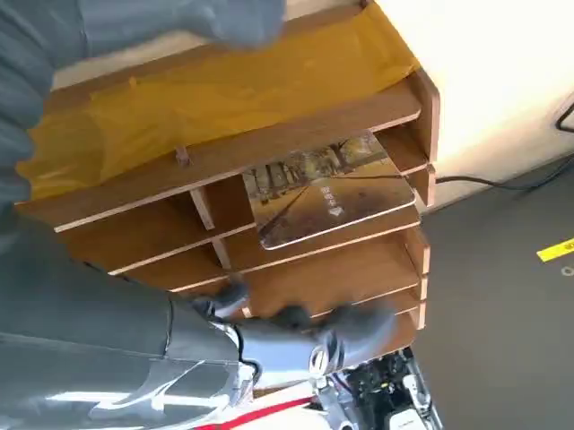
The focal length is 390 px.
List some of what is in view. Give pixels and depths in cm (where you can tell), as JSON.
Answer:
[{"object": "laptop", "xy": [541, 296], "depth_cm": 34.7}, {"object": "card", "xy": [326, 189]}]

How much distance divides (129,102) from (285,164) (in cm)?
7.9

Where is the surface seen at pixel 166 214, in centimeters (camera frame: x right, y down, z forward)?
(-5.9, 0.0, 19.1)

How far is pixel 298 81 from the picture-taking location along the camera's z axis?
0.18m

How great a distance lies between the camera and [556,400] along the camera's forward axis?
0.29 meters

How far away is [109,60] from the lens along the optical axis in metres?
0.19

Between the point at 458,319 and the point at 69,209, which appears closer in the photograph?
the point at 69,209

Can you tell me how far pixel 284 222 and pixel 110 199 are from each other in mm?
73

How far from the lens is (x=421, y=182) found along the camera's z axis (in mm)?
195

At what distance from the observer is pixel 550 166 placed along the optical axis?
0.44 meters

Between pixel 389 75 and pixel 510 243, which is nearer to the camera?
pixel 389 75

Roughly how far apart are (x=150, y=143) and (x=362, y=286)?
150 millimetres

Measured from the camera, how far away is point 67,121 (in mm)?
176

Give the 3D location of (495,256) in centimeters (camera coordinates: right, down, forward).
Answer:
(21.4, 4.3, 39.2)

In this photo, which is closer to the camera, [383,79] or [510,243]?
[383,79]

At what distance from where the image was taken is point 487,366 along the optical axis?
32.9 cm

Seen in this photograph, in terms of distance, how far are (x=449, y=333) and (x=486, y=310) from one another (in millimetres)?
41

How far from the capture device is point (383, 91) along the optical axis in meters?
0.17
